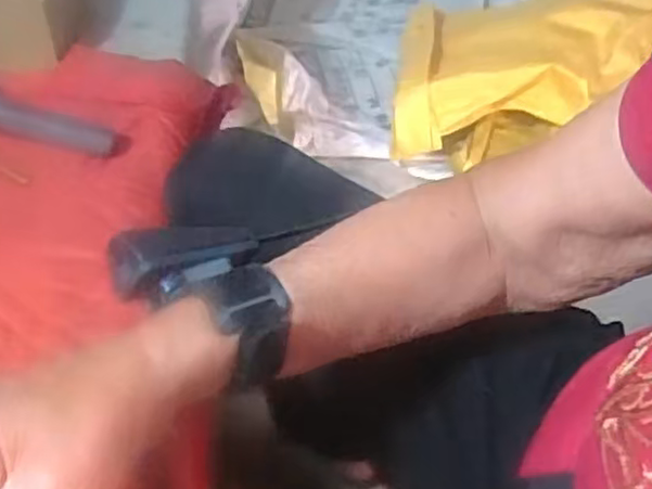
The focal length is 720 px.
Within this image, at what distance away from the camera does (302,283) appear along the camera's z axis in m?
0.325

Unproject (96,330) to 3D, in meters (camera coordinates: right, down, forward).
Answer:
(-0.149, 0.055, 0.460)

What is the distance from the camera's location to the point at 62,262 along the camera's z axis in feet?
1.612

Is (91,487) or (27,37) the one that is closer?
(91,487)

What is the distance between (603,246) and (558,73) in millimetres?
882

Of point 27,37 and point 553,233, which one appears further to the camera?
point 27,37

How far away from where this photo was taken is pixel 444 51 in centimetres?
126.8

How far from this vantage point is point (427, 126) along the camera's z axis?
120.9cm

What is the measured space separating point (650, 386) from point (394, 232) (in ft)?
0.426

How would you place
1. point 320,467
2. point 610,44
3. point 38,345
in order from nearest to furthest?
point 38,345, point 320,467, point 610,44

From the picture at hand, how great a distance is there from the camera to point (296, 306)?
318mm

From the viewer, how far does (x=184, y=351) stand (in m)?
0.289

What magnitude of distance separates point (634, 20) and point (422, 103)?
1.147 ft

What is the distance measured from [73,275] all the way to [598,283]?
329 millimetres

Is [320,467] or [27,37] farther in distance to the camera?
[320,467]

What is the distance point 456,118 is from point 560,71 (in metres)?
0.172

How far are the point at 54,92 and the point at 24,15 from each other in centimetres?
7.1

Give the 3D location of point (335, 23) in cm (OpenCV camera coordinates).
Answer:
(1.8, -44.5, 147.6)

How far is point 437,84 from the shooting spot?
1191 millimetres

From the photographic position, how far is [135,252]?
32.8cm

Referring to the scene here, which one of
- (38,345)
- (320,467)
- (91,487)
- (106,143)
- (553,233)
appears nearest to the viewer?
(91,487)

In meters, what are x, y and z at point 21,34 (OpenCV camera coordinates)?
(-0.276, -0.190, 0.648)

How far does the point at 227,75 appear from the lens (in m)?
1.317
